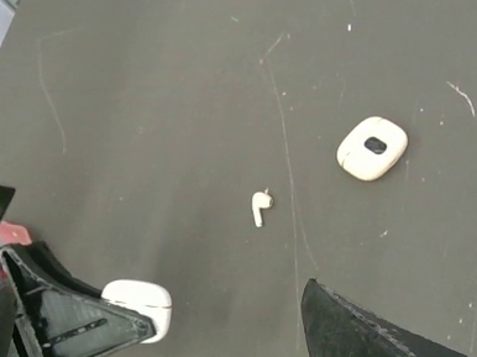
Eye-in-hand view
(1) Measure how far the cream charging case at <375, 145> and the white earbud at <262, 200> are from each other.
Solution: Around 10.7 centimeters, point to point.
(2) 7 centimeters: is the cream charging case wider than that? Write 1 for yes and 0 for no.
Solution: 0
